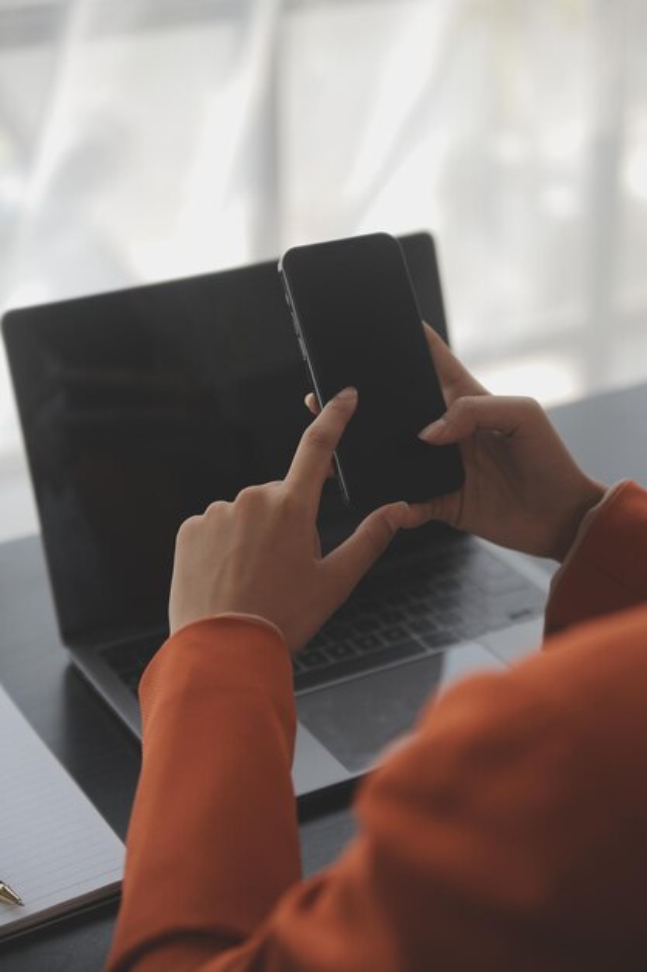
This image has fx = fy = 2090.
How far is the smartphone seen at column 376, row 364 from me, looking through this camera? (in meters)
1.124

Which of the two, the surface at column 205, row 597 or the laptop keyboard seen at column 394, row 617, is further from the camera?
laptop keyboard seen at column 394, row 617

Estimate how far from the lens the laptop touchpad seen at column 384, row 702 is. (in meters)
1.184

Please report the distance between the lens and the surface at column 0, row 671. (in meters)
1.239

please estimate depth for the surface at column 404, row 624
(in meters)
1.256

